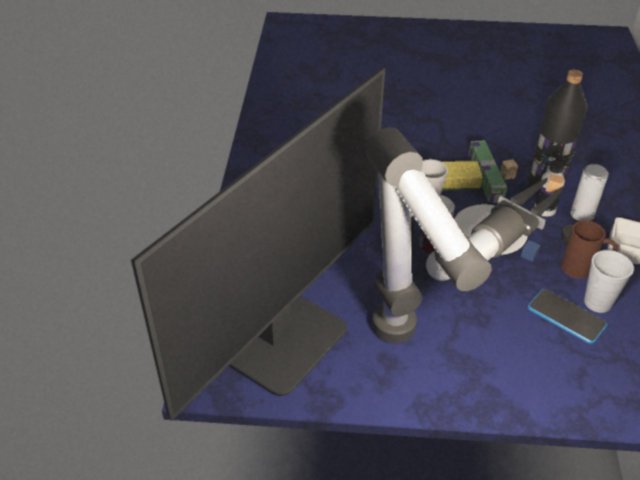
What's the distance to point (286, 290) from the camera position in m? Number only.

1.40

At what distance from the camera does the box at (488, 171) appear in m? Number only.

1.82

Could you estimate how far the sponge at (462, 176) is from the camera in m? Number only.

1.82

How much deeper does point (193, 116) sit in the image than point (27, 216) in m? Number only.

0.53

